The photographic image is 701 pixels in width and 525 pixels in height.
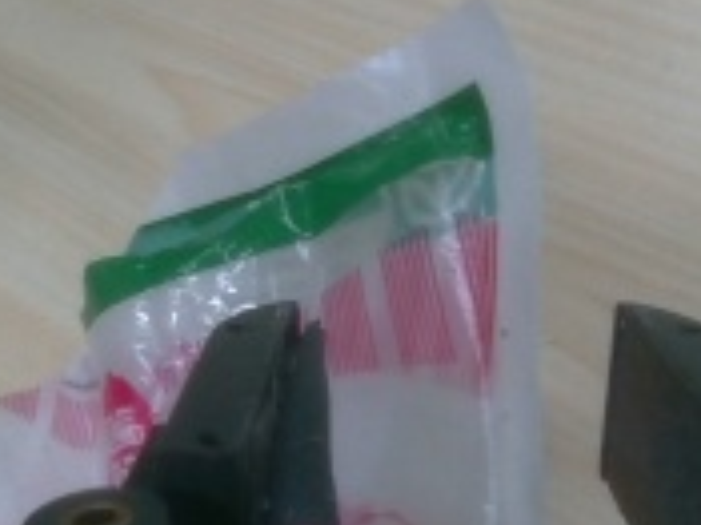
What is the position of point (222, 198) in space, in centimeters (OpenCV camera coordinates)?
(-2.2, -1.1, 15.5)

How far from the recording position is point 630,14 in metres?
0.226

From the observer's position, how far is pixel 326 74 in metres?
0.228

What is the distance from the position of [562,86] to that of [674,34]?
0.109ft

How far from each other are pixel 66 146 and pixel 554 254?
0.126m

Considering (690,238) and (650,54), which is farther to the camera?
(650,54)

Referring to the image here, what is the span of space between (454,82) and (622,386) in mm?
60

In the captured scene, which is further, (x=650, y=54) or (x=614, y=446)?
(x=650, y=54)

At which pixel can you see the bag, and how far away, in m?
(410,286), 0.124 m

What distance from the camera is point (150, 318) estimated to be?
145 mm

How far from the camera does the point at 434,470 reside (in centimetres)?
11.2

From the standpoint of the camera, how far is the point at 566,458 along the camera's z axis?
0.157 m

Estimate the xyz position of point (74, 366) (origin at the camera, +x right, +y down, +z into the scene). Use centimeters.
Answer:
(-5.8, 2.2, 18.3)

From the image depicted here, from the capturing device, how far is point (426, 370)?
11.8 cm

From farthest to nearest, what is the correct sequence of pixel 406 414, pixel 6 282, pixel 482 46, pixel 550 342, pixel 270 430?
1. pixel 6 282
2. pixel 550 342
3. pixel 482 46
4. pixel 406 414
5. pixel 270 430

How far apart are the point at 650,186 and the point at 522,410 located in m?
0.099

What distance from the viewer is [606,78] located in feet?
0.701

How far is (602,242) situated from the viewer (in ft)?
0.606
